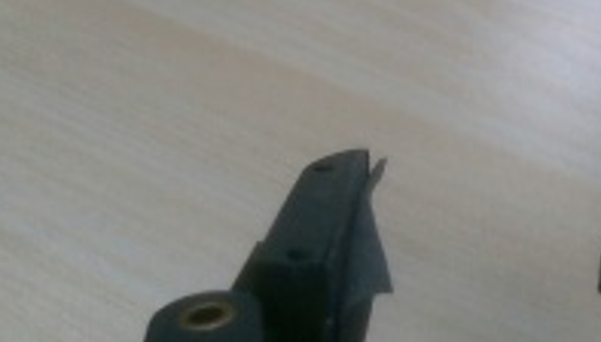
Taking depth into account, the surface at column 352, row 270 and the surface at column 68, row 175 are 113 millimeters apart.
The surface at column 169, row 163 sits 176 millimeters from the camera.
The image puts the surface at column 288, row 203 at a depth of 85 millimeters.
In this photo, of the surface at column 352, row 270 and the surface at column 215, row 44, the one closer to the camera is the surface at column 352, row 270.
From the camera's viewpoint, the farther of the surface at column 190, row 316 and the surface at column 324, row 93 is the surface at column 324, row 93.
